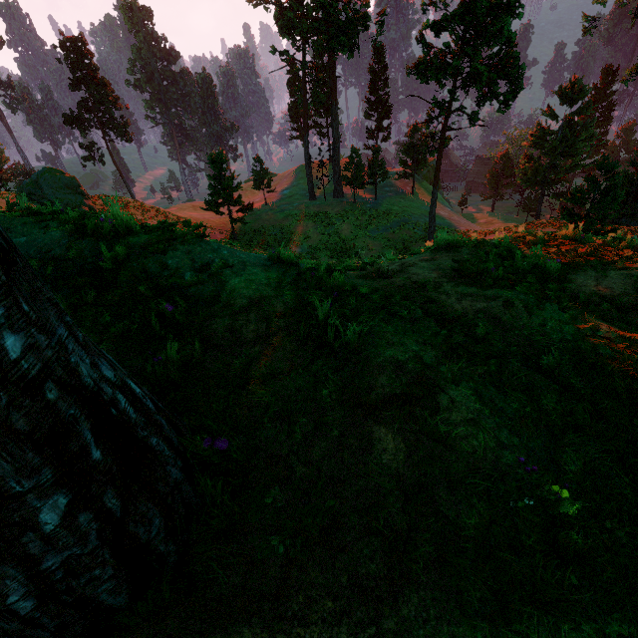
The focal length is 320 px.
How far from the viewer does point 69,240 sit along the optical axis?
483 cm

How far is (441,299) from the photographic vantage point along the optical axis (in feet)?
13.3

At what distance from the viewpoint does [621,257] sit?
630cm

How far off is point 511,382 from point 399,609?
1974 millimetres

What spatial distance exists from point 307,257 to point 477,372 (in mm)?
28825

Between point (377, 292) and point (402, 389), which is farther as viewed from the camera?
point (377, 292)

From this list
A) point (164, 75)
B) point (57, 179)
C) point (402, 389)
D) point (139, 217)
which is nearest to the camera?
point (402, 389)

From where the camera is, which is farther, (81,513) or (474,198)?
(474,198)

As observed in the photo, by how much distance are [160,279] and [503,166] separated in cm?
7255

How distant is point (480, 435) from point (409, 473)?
1.91 feet

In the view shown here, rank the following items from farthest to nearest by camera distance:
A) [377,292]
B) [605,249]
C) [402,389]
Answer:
1. [605,249]
2. [377,292]
3. [402,389]

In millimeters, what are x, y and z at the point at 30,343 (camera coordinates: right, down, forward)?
(-1112, 94, 1229)

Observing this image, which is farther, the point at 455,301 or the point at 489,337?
the point at 455,301

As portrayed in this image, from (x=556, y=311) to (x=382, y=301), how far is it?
2106mm

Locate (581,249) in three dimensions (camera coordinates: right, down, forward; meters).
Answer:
(5.44, -1.44, 6.61)

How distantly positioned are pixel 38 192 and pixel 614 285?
103 ft

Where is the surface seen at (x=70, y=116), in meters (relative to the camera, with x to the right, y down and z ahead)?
(-35.96, -29.33, 46.12)

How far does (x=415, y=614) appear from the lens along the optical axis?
163cm

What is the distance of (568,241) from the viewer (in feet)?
25.6

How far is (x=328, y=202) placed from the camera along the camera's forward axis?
3981 cm

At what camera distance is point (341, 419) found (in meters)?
2.50

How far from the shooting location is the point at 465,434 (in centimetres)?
232

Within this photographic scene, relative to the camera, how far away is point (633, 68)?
14.8 meters
